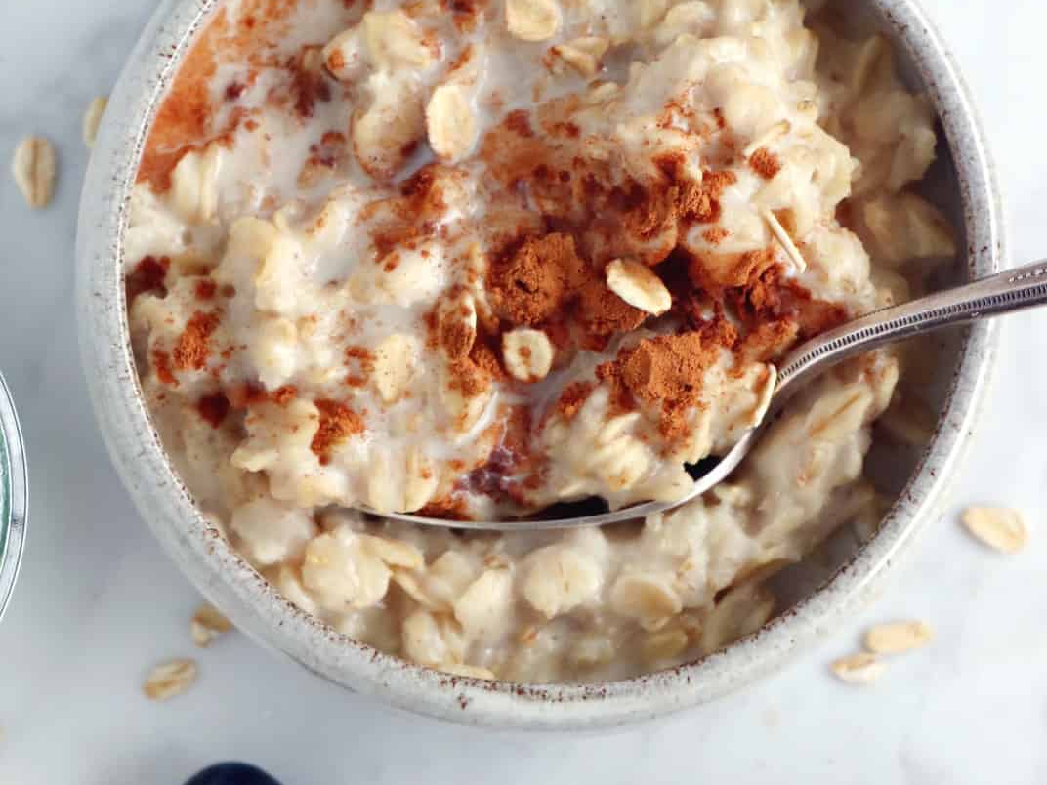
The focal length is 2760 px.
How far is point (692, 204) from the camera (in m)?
0.349
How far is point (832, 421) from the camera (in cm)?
36.0
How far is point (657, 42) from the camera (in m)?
0.359
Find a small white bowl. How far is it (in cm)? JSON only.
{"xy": [253, 589], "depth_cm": 34.6}
